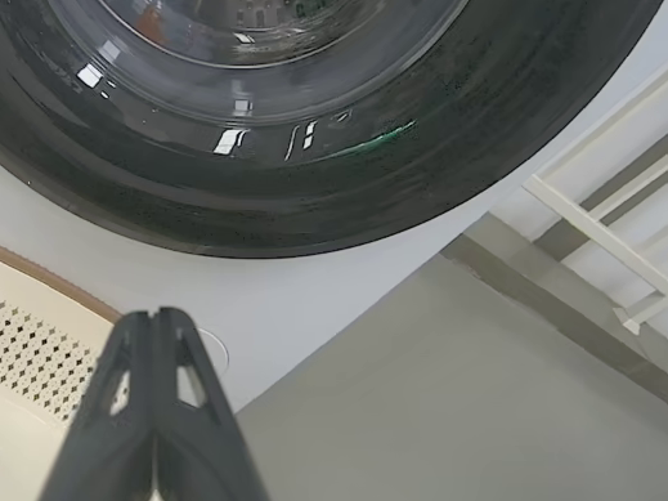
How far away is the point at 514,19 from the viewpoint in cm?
38.8

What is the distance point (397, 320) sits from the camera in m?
1.16

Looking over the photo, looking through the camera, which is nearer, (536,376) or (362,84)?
(362,84)

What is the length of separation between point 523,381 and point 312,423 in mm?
672

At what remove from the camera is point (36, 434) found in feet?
1.69

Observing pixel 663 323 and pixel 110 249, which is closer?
pixel 110 249

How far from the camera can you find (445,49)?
0.40 metres

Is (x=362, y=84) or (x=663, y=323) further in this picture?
(x=663, y=323)

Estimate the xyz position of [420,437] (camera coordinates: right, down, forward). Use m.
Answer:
(0.114, 0.264, 0.955)

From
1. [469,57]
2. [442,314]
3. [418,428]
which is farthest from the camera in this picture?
[442,314]

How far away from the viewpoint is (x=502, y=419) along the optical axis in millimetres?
1181

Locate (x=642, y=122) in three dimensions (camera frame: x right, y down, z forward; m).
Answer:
(0.645, -0.275, 1.519)

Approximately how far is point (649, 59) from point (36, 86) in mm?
395

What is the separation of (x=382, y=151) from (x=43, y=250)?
0.943 feet

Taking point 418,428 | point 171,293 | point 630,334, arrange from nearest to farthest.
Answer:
point 171,293, point 418,428, point 630,334

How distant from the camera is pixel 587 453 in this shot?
4.315 ft

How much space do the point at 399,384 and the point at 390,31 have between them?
691 millimetres

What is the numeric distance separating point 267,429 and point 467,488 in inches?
14.11

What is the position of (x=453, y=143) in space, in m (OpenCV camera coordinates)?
(0.073, -0.067, 0.424)

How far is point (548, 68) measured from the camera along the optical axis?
0.40 metres

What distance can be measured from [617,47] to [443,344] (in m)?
0.89

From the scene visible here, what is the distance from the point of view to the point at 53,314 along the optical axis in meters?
0.49

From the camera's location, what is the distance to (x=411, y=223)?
17.80 inches
